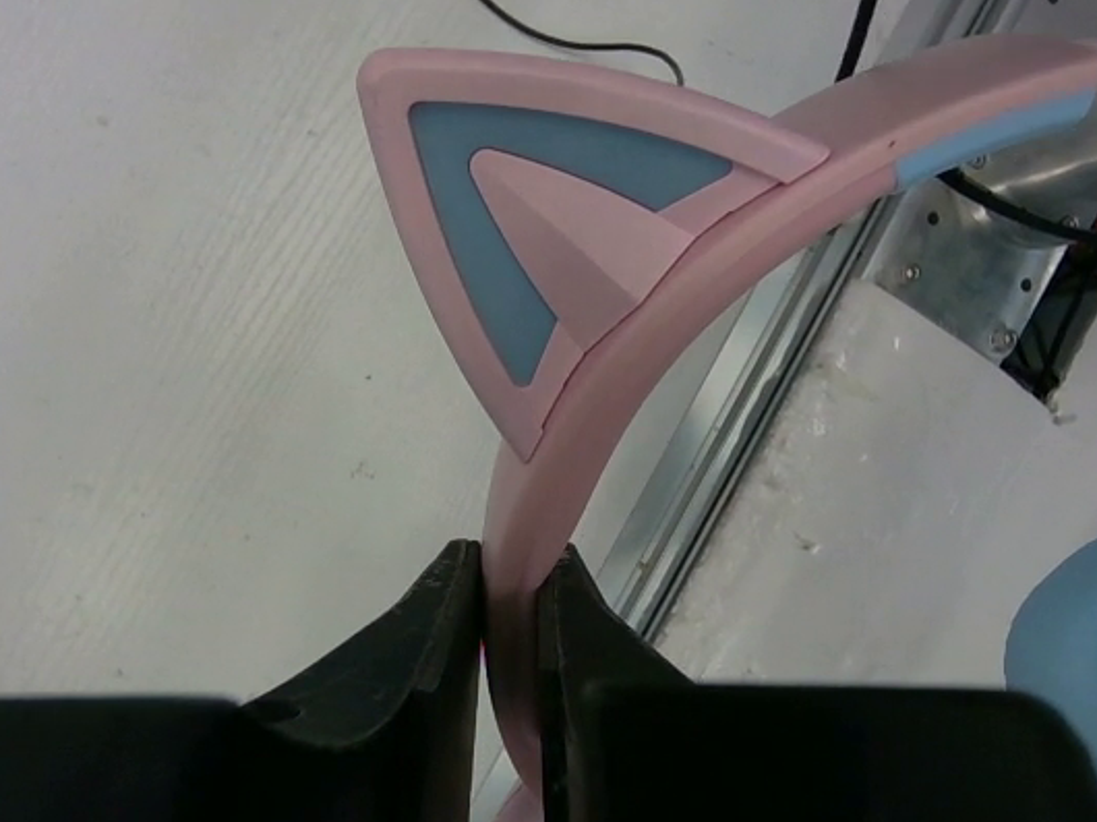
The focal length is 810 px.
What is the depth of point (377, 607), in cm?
35.0
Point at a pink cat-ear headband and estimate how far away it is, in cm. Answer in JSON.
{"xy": [584, 210], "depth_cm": 9.4}
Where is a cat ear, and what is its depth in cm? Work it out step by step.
Location: (551, 185)
Opposite edges: (418, 50), (655, 285)
Size in pixels = sqrt((655 - 418)**2 + (285 - 50)**2) = 334 px
Actual size ~ 3.7 cm
Depth = focal length * actual size / size in pixels = 810 * 3.7 / 334 = 9.0 cm
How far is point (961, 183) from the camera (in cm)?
36.7
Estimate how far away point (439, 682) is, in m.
0.088
